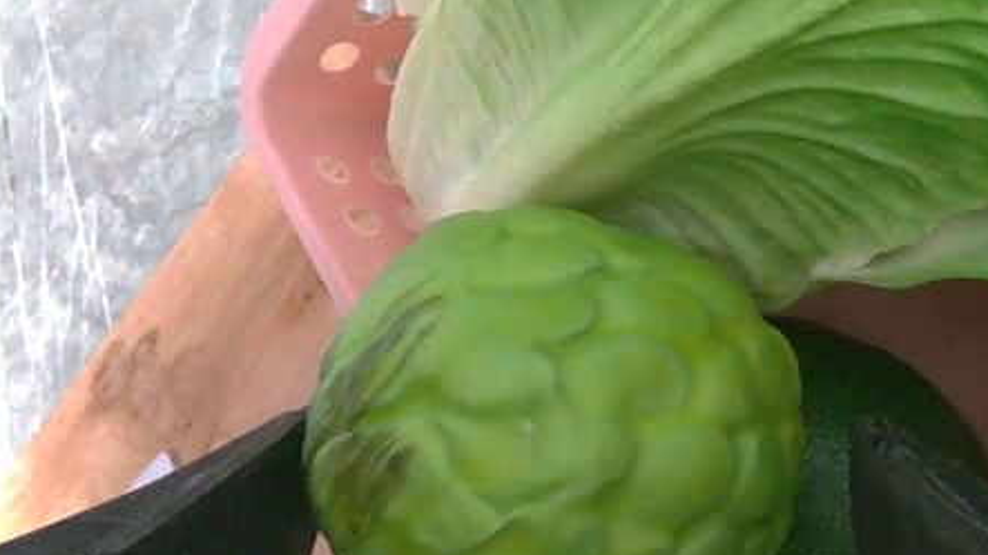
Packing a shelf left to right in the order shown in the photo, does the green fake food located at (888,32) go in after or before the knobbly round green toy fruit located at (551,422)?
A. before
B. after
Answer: B
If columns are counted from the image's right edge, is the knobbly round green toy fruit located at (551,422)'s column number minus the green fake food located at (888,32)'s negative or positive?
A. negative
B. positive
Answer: B
